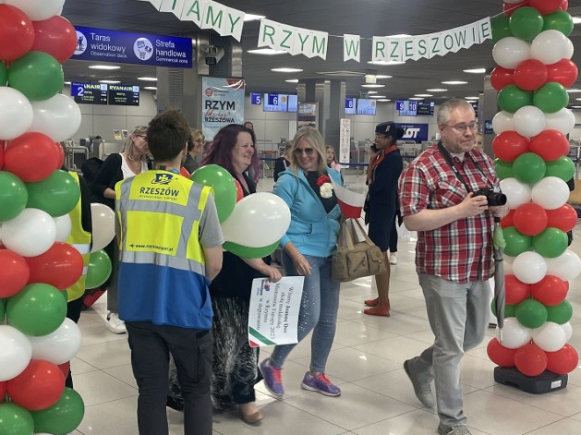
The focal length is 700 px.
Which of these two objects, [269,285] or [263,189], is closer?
[269,285]

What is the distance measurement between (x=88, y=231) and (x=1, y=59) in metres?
0.77

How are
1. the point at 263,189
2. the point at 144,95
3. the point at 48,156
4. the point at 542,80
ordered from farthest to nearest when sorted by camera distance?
the point at 144,95, the point at 263,189, the point at 542,80, the point at 48,156

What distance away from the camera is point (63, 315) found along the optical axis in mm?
2514

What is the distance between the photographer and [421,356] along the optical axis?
3.88 m

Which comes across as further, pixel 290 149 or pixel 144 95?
pixel 144 95

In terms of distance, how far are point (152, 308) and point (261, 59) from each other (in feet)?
40.1

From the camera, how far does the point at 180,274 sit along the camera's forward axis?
267 centimetres

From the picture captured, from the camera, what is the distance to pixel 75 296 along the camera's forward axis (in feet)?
9.55

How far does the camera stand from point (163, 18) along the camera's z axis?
8961mm

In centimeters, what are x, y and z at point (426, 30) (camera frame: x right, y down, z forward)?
(186, -257, 968)

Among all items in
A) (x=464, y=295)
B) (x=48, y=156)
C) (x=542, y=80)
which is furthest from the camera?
(x=542, y=80)

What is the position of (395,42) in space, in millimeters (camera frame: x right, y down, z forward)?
(629, -1045, 4219)

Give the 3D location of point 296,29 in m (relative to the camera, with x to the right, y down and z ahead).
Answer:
(0.04, -1.05, 3.91)

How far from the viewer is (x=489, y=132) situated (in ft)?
48.1

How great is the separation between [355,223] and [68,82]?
19487 mm

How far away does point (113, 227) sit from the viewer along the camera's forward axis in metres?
2.99

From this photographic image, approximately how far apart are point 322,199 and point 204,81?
6097mm

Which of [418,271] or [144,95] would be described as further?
[144,95]

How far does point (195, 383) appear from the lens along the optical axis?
9.18 ft

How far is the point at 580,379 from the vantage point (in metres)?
4.55

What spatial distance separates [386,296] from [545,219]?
198cm

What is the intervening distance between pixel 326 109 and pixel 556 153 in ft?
49.4
